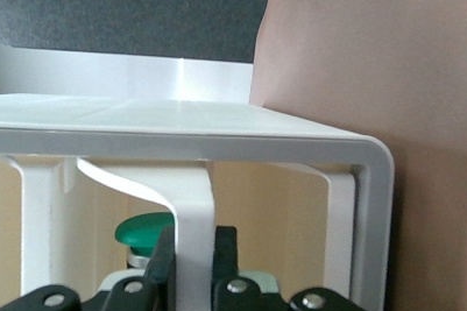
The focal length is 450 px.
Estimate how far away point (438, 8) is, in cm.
18.5
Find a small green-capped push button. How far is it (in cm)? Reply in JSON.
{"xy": [138, 232], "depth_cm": 23.5}
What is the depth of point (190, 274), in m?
0.14
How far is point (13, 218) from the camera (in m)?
0.30
